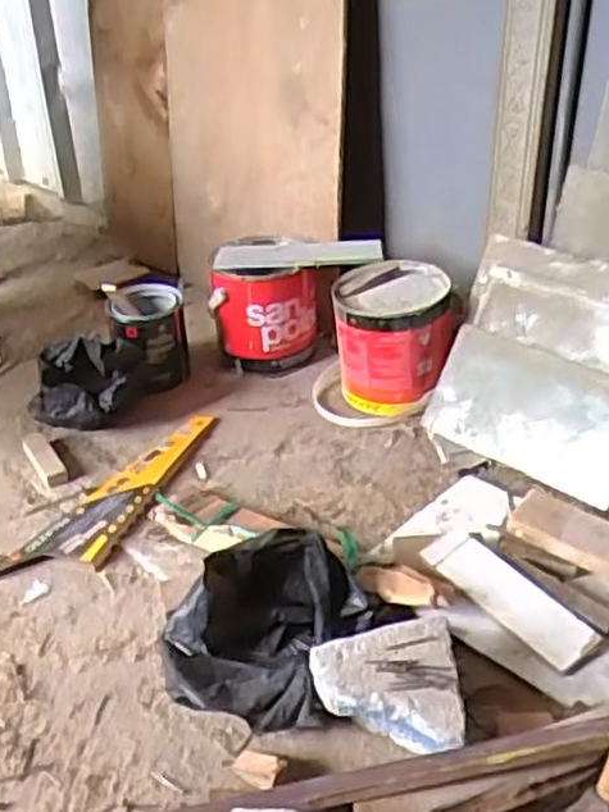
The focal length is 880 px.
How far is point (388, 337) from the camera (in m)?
1.123
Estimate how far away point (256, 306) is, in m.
1.233
